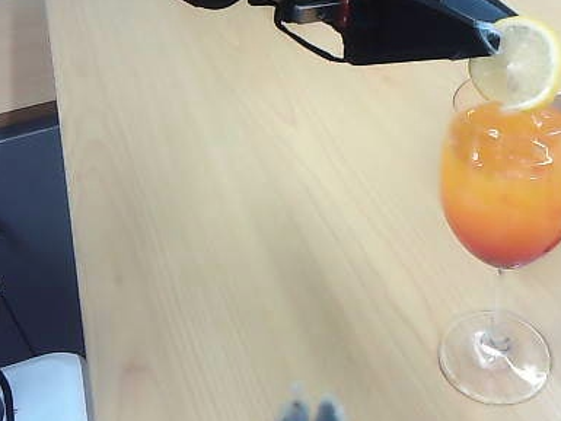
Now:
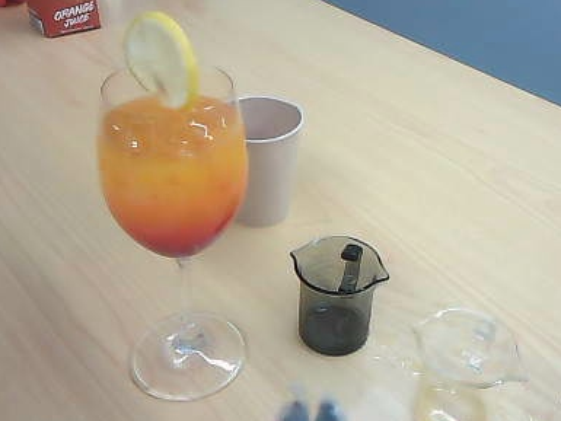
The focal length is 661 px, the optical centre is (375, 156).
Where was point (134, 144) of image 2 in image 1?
[475, 156]
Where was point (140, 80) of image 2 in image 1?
[481, 90]
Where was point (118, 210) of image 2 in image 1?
[453, 218]
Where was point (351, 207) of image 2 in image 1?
out of view
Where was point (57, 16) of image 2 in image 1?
out of view
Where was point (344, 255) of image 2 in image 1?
out of view
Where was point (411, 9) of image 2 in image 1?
out of view
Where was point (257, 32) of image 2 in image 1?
out of view
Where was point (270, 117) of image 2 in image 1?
out of view
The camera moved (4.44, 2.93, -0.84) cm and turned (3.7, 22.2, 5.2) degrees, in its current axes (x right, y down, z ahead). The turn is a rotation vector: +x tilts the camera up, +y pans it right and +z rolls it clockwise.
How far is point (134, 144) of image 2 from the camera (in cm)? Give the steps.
Match in image 1: (475, 156)
Lens distortion: small
Without the rotation = (475, 156) rotated by (-3.7, -22.2, -5.2) degrees = (217, 202)
Parallax in x = 217 − 134 = 83 px
Pixels from centre = 217 − 375 = -158 px
Depth = (focal length × move right − pixels from centre × move ahead) ÷ parallax = (661 × 4.44 − (-158) × (-0.84)) ÷ 83 = (2934.84 − 132.72) ÷ 83 = 2802.12 ÷ 83 = 33.8 cm
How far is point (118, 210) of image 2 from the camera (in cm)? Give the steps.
Match in image 1: (453, 218)
Lens distortion: small
Without the rotation = (453, 218) rotated by (-3.7, -22.2, -5.2) degrees = (200, 269)
Parallax in x = 200 − 118 = 82 px
Pixels from centre = 200 − 375 = -175 px
Depth = (focal length × move right − pixels from centre × move ahead) ÷ parallax = (661 × 4.44 − (-175) × (-0.84)) ÷ 82 = (2934.84 − 147) ÷ 82 = 2787.84 ÷ 82 = 34.0 cm
